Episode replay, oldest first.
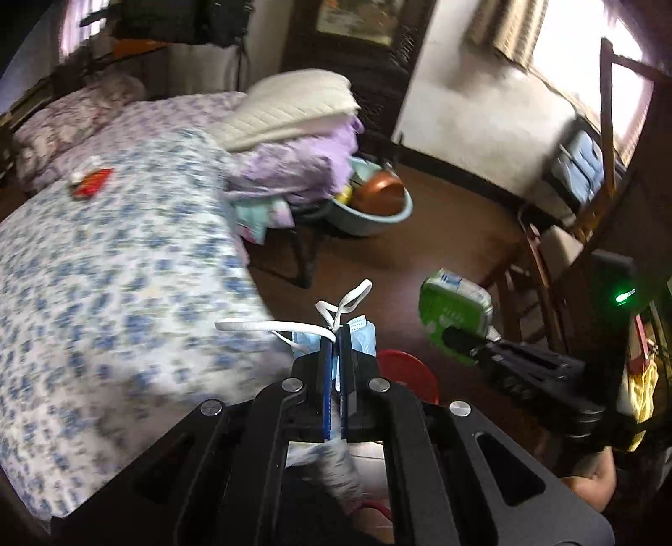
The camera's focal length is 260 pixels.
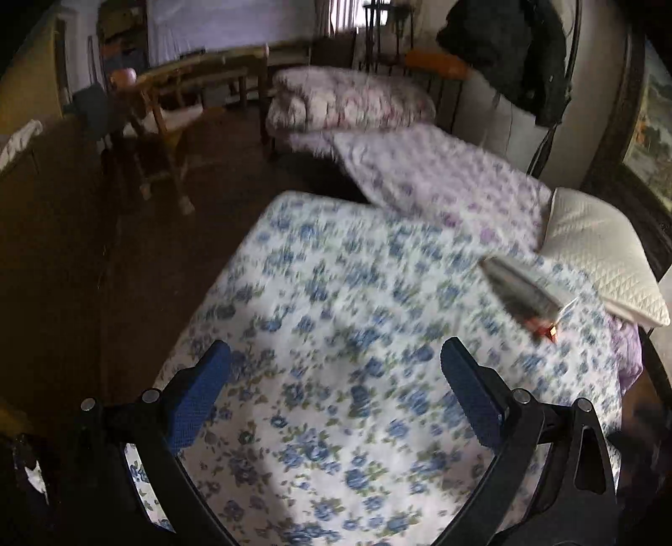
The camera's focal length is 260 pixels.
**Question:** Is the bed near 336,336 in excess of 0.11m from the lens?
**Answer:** yes

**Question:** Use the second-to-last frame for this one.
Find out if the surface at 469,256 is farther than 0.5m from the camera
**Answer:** yes

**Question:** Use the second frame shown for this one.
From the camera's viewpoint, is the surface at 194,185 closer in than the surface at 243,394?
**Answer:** no

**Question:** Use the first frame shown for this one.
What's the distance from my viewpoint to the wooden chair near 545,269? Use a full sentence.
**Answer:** The camera's distance to the wooden chair near 545,269 comes out to 0.461m.

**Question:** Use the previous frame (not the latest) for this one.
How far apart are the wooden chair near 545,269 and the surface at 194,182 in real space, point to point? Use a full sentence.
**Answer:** distance from the wooden chair near 545,269 to the surface at 194,182 is roughly 0.695m

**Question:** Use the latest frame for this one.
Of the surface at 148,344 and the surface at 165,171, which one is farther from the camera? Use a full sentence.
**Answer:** Comparing how far the surface at 165,171 and the surface at 148,344 are from the camera, the farther is the surface at 165,171.

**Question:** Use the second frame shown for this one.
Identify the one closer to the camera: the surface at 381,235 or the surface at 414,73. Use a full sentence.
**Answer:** In the depth comparison of the surface at 381,235 and the surface at 414,73, the closer one is the surface at 381,235.

